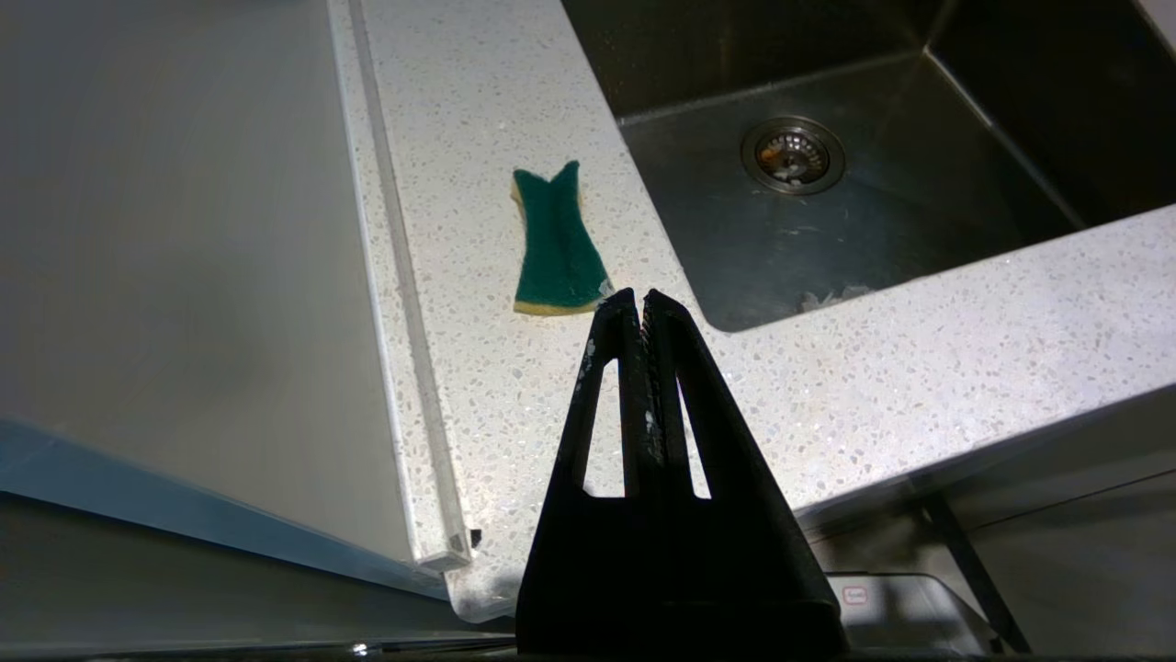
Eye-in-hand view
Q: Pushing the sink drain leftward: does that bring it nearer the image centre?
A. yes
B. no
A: A.
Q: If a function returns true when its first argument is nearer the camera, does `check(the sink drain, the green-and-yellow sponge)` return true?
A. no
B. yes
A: A.
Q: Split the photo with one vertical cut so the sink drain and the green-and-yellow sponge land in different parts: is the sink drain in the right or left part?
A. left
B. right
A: B.
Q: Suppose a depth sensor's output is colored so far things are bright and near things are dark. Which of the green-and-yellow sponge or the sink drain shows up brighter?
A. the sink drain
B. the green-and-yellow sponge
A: A.
